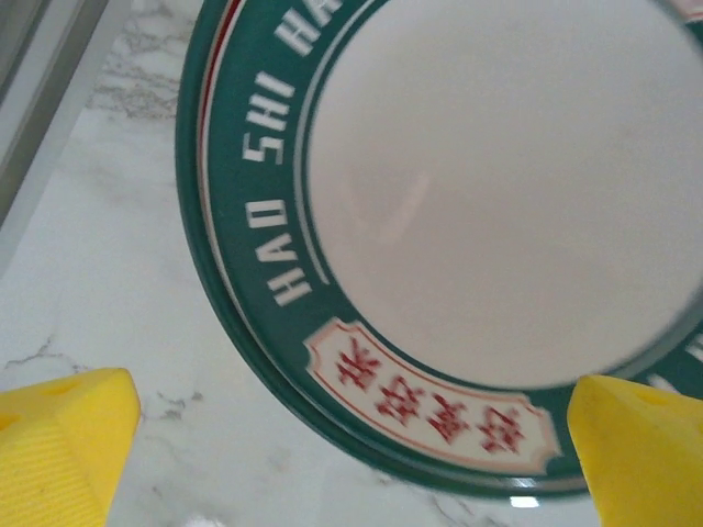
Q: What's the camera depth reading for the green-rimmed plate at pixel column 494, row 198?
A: 5.2 inches.
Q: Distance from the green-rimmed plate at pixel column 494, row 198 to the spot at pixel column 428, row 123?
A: 1.2 inches.
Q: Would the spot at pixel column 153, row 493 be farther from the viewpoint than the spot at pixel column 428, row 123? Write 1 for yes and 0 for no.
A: 1
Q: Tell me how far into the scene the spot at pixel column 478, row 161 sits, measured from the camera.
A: 5.1 inches.
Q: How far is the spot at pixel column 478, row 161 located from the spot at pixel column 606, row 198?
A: 1.7 inches.
